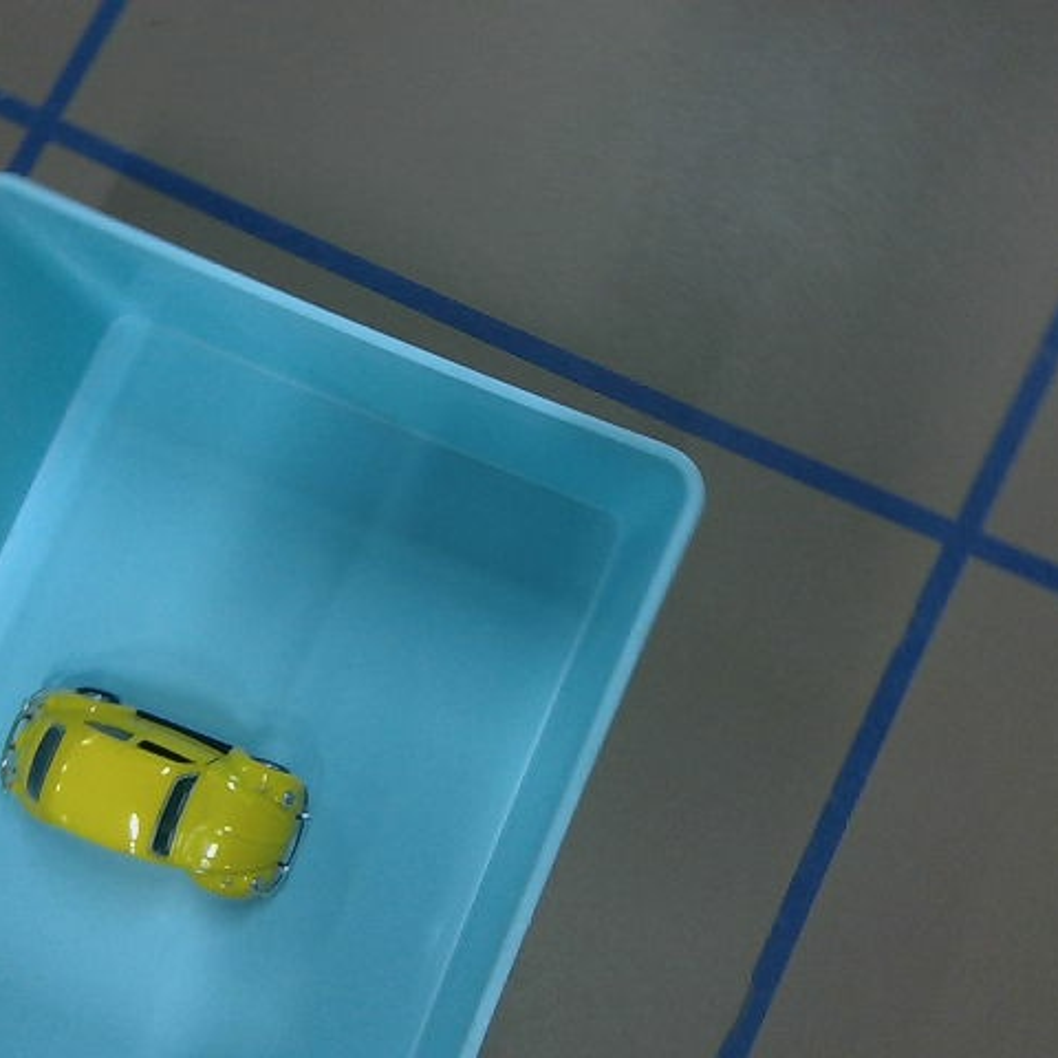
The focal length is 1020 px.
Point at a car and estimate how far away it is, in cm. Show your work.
Location: (128, 781)
Edges: (12, 730), (295, 848)
Apparent size = √((295 − 12)² + (848 − 730)²) = 307 px
True size ≈ 11.3 cm
Distance from the camera = focal length × true size / apparent size = 1020 × 11.3 / 307 = 37.5 cm
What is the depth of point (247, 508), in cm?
39.9
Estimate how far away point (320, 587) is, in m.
0.394
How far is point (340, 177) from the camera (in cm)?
41.5
